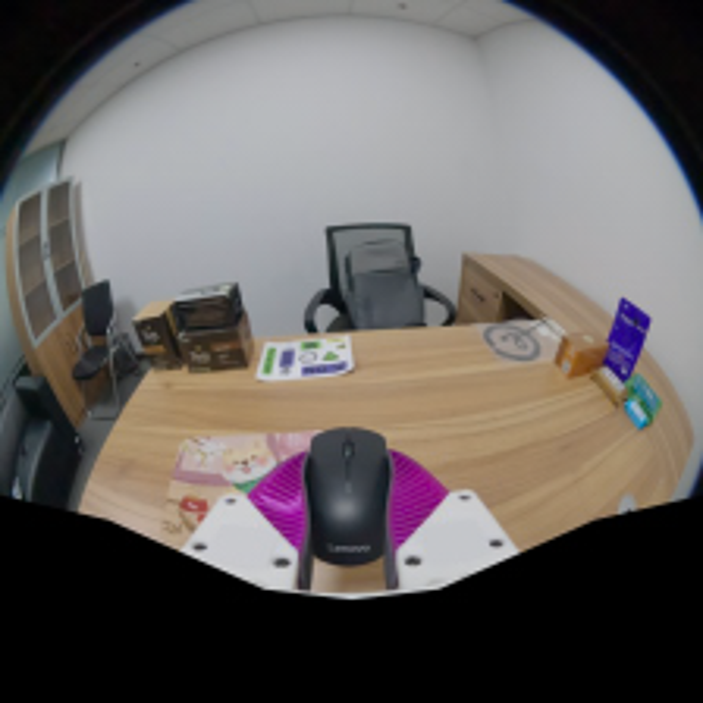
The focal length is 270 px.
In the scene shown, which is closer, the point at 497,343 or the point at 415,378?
the point at 415,378

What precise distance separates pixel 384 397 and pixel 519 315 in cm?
90.8

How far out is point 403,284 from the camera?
1.168 metres

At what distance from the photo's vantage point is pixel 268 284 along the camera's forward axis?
1709 mm

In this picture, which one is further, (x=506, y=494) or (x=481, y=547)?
(x=506, y=494)

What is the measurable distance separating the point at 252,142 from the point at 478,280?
4.953 feet

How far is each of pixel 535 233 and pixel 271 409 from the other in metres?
1.625

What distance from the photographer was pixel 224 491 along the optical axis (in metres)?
0.317

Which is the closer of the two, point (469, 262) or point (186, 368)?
point (186, 368)

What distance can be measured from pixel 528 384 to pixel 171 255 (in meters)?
2.073

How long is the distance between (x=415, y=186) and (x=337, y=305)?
897 mm

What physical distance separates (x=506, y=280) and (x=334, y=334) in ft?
2.567

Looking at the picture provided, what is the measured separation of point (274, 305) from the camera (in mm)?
1790

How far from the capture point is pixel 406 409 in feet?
1.466

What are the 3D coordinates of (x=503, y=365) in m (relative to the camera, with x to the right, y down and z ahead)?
(0.327, 0.033, 0.529)

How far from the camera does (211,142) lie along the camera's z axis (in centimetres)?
115.1

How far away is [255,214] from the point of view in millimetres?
1465

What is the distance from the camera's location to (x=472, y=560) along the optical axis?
0.056 meters

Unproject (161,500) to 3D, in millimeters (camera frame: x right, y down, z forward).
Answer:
(-286, 226, 285)

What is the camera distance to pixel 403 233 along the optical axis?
125.5 centimetres

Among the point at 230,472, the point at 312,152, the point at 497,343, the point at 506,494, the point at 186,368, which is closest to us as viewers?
the point at 506,494

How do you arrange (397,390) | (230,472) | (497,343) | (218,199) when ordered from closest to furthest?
(230,472) → (397,390) → (497,343) → (218,199)

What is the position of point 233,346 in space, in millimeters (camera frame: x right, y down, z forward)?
(-241, -7, 524)
